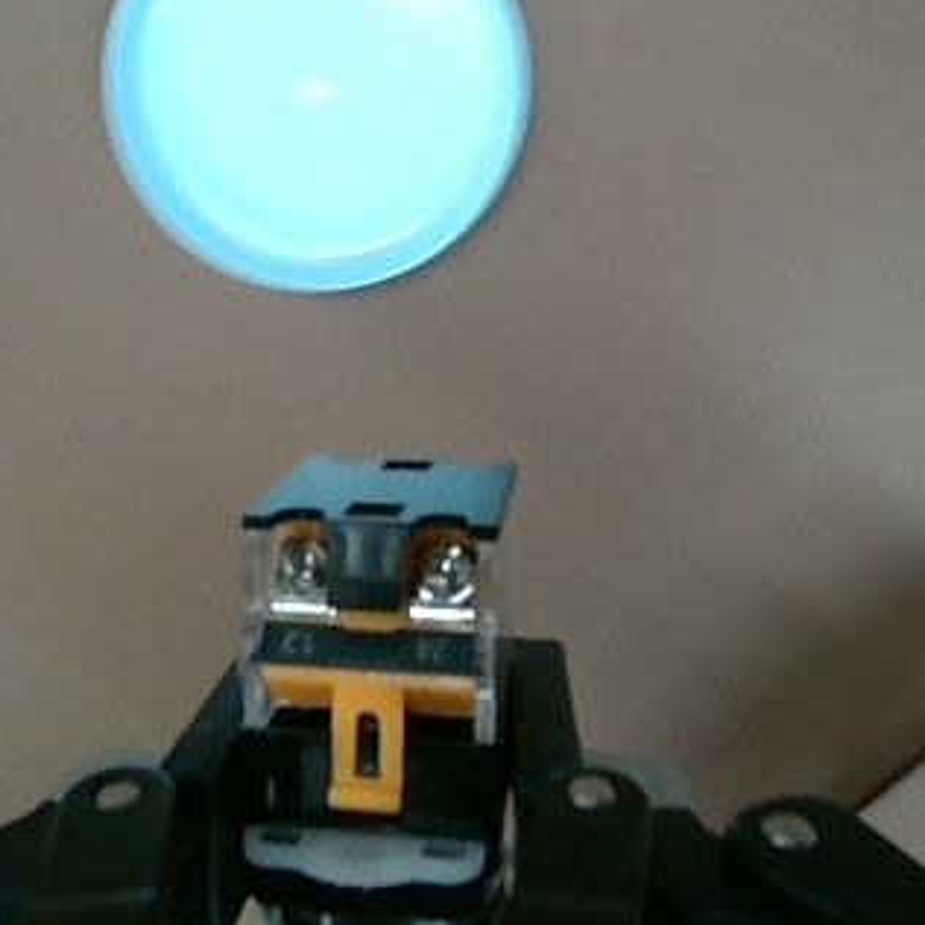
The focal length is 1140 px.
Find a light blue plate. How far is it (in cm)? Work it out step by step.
Position in the image: (317, 39)
Edges: (103, 77), (528, 77)
Size in the image = 528 - 103 = 425 px
Real size ~ 19.0 cm
Distance from the camera = focal length * real size / size in the image = 1140 * 19.0 / 425 = 51.0 cm
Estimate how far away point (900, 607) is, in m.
0.58
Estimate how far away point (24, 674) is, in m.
0.58
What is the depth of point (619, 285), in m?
0.55
